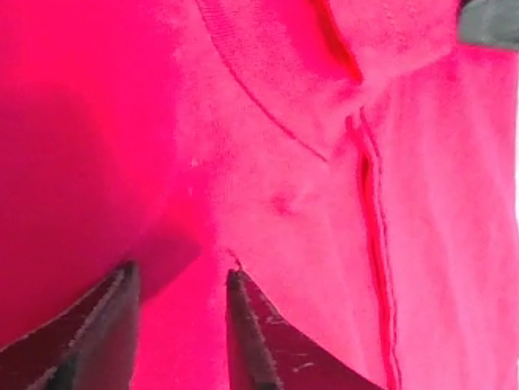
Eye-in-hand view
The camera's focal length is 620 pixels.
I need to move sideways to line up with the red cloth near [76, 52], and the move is 0.020 meters to the left.
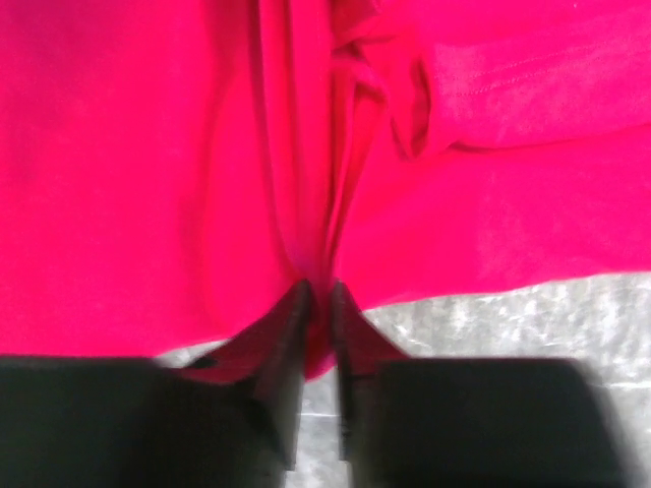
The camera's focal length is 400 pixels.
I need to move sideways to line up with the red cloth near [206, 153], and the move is 0.052 meters to the left.
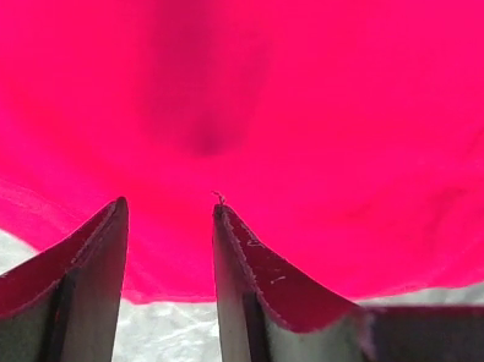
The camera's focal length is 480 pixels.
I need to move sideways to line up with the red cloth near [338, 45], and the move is 0.055 meters to the right.
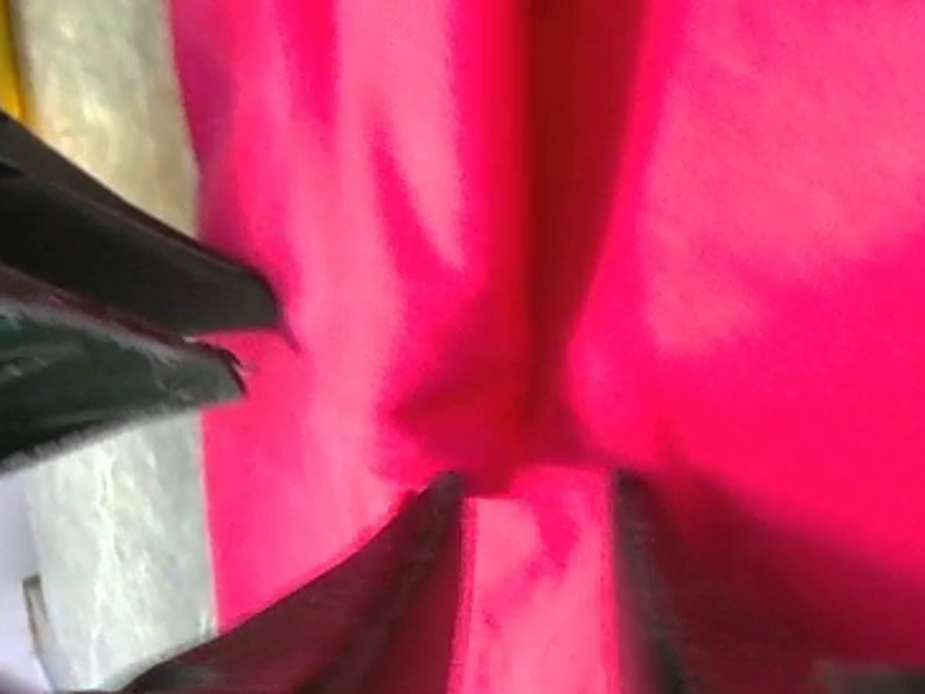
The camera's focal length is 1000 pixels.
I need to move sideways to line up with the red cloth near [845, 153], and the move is 0.034 meters to the right.
